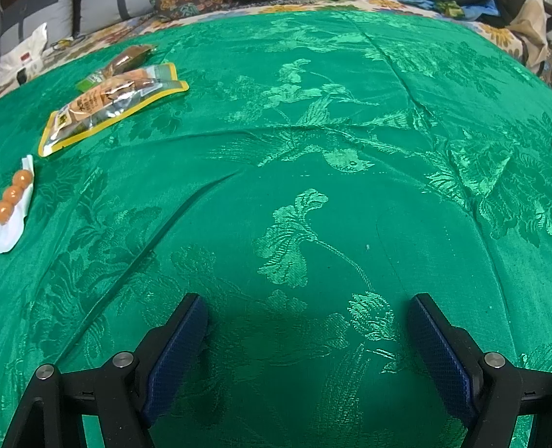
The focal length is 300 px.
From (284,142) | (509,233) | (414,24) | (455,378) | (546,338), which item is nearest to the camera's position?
(455,378)

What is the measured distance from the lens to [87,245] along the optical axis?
14.9 centimetres

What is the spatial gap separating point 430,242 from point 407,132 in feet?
0.290

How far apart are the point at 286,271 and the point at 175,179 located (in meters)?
0.091

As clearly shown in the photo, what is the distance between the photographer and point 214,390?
102 mm

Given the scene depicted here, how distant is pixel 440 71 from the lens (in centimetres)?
24.3

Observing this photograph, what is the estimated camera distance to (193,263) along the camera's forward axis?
0.449ft

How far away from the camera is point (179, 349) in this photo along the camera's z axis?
0.289 ft

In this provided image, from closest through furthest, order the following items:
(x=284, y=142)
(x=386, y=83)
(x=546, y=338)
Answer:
(x=546, y=338), (x=284, y=142), (x=386, y=83)

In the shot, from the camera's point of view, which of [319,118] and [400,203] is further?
[319,118]

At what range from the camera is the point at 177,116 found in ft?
0.713

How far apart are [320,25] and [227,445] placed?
1.424 ft

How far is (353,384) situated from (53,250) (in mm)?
181

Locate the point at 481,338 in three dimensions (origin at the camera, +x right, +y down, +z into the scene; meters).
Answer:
(0.086, 0.050, 0.099)

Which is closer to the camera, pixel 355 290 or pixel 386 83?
pixel 355 290

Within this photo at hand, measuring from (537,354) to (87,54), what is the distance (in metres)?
0.695

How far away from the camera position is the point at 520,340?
93 mm

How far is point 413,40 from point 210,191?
1.077 feet

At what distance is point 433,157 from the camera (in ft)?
0.542

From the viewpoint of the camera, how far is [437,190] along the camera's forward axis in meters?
0.149

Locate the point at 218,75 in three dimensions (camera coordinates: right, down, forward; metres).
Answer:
(-0.057, -0.140, 0.257)

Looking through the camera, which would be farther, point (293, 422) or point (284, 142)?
point (284, 142)

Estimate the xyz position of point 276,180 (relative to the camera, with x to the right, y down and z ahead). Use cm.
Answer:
(0.0, -2.4, 16.4)
